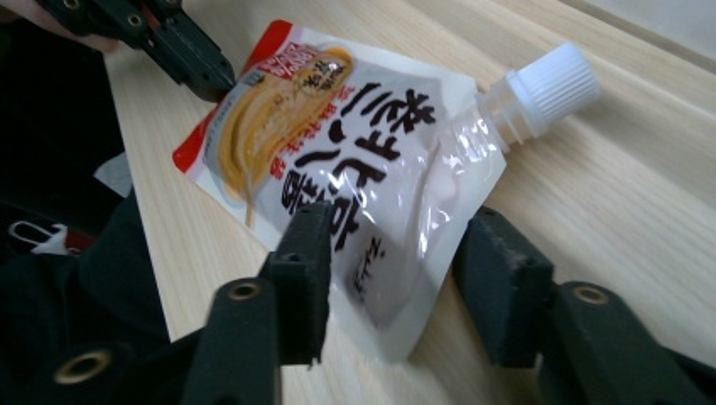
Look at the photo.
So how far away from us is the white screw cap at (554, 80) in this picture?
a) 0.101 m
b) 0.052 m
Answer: a
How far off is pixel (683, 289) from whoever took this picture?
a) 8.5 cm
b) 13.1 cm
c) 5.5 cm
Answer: a
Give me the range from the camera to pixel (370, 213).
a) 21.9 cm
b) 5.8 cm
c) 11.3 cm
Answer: c
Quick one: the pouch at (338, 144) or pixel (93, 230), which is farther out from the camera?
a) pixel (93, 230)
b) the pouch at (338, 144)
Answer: a
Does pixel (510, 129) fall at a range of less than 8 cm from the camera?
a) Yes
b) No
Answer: b
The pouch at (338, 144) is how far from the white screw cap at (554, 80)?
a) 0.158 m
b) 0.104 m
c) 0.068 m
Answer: c
